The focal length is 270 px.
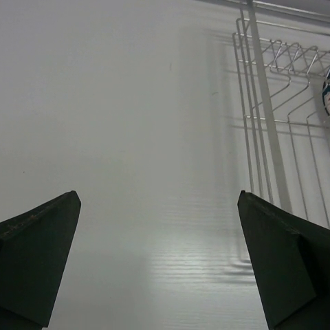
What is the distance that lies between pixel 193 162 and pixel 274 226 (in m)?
0.265

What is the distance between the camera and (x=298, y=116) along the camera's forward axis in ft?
1.418

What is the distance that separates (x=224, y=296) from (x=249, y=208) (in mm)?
212

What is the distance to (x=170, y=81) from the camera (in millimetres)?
418

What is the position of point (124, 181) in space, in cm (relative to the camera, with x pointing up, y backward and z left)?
(-2.1, -33.8, 5.1)

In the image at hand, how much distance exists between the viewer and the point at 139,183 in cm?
34.0

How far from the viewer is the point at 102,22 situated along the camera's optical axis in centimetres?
44.6

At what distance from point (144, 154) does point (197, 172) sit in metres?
0.075

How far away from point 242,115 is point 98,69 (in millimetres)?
229

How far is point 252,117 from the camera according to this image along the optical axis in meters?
0.414

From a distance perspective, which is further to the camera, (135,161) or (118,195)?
(135,161)

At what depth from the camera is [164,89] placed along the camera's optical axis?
40.9 centimetres

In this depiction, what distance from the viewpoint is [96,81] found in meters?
0.395

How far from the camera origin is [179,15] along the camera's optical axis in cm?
48.7

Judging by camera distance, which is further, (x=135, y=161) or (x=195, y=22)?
(x=195, y=22)

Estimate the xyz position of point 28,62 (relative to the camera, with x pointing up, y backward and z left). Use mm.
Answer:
(148, -388, 198)

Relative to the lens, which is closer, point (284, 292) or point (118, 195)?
point (284, 292)
